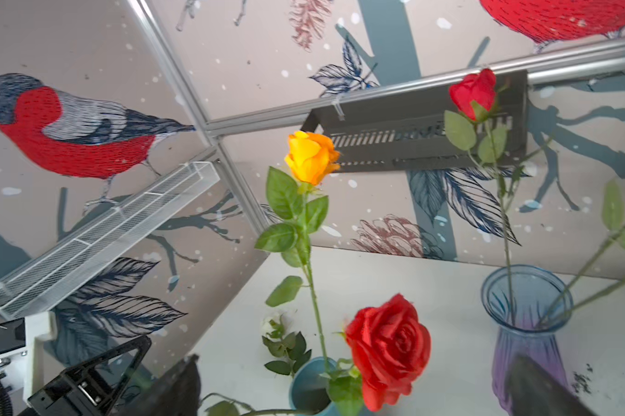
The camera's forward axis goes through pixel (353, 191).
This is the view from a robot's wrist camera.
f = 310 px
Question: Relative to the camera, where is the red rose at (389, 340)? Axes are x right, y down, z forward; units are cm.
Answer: (2.8, 11.4, 25.7)

